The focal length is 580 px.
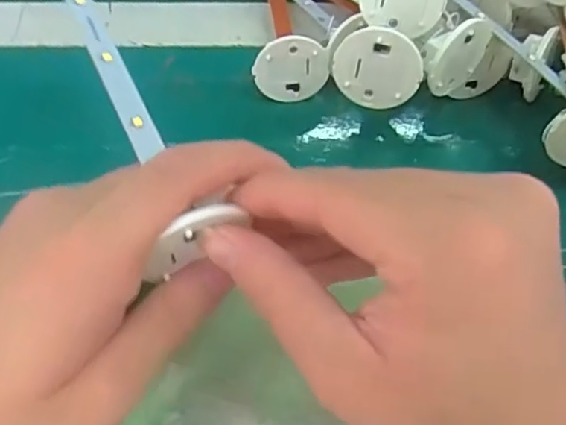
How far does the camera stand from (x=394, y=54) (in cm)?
25.2

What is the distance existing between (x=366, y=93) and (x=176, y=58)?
0.403ft

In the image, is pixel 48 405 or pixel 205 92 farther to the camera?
pixel 205 92

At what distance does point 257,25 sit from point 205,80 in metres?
0.05

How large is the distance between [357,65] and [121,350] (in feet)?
0.53

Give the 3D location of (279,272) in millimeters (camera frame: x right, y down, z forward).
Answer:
(-1, 17, 165)

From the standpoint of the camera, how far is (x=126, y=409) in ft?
0.57

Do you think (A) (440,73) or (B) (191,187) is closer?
(B) (191,187)

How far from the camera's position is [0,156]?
0.30 metres

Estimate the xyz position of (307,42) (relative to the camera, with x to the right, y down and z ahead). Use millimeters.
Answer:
(12, -86, 294)

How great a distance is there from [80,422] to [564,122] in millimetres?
224

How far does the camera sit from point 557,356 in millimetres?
161

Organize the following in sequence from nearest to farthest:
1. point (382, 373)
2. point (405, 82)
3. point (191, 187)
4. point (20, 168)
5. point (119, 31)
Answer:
point (382, 373) < point (191, 187) < point (405, 82) < point (20, 168) < point (119, 31)

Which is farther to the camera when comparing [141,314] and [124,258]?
[141,314]

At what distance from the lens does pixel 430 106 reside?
32.1cm

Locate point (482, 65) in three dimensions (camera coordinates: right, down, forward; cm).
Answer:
(10.6, -7.8, 30.9)

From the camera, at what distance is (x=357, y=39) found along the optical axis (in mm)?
250

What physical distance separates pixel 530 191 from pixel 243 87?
201 millimetres

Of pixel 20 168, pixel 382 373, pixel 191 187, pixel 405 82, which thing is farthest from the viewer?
pixel 20 168

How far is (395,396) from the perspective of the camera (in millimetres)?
147

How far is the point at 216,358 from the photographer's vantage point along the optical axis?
0.765 feet

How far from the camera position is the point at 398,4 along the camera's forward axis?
0.890ft

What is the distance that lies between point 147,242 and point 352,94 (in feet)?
0.47
